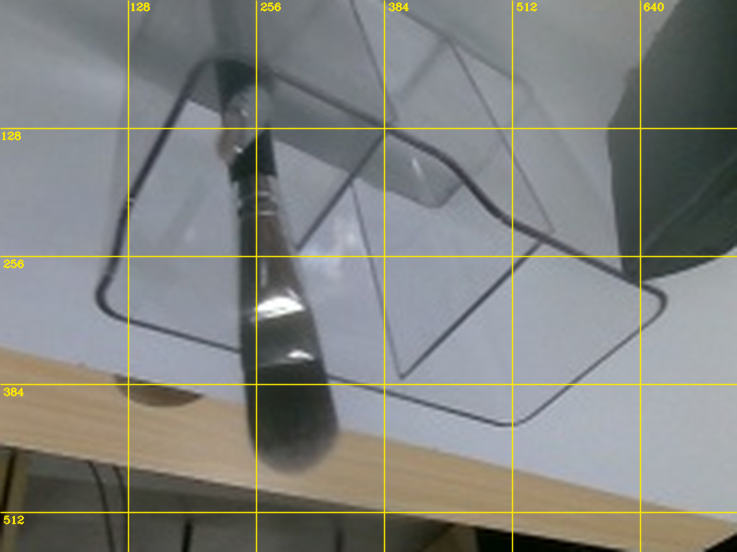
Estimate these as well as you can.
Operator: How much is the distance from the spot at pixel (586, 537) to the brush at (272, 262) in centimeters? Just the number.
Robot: 51.2
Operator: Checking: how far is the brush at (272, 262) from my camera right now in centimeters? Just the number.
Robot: 16.8
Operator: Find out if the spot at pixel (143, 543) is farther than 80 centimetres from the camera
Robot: yes
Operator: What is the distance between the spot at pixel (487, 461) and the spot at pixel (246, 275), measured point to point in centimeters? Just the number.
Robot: 29.7
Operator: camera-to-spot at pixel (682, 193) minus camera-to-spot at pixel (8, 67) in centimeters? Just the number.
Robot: -13.8
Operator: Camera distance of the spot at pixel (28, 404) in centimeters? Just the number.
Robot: 35.4
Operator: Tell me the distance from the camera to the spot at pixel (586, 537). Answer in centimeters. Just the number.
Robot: 58.6
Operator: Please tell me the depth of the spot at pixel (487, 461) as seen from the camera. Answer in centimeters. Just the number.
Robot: 42.5
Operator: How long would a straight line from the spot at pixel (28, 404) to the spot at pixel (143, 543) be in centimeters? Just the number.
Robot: 157.2
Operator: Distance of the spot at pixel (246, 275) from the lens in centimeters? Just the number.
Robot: 16.7
